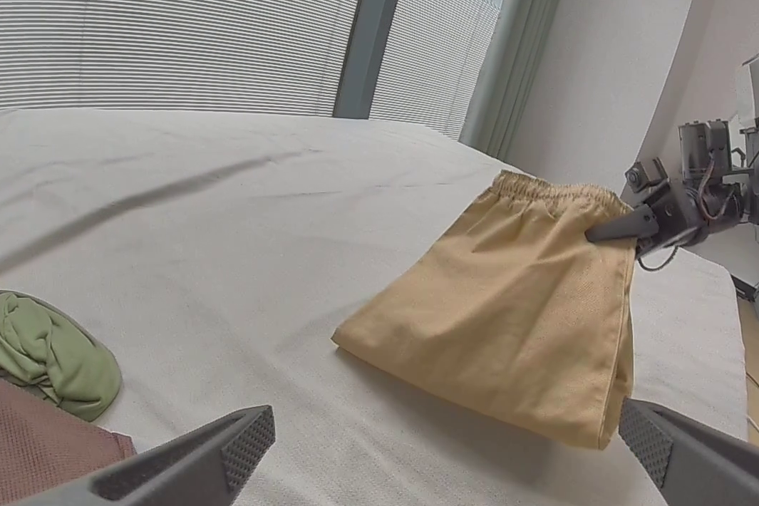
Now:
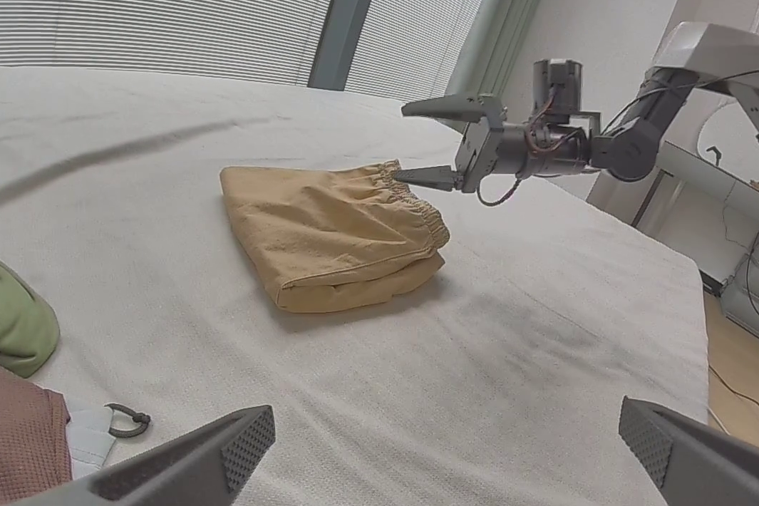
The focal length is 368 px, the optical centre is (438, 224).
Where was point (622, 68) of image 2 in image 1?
[643, 75]
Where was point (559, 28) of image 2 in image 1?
[576, 40]
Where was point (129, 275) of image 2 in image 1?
[184, 316]
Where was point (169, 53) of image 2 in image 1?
[198, 89]
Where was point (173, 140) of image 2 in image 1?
[211, 178]
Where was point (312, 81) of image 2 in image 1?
[337, 109]
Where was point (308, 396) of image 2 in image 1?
[368, 429]
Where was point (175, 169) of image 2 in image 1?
[217, 208]
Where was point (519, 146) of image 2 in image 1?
moved
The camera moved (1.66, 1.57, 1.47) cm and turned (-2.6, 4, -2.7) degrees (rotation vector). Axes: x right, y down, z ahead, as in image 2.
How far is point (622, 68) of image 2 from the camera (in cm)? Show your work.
Same point in image 1: (643, 75)
Lens distortion: too large to triangulate
Depth by eye ~ 181.1 cm
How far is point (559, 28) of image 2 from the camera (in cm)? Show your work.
Same point in image 1: (576, 40)
Lens distortion: too large to triangulate
Depth by eye ~ 193.7 cm
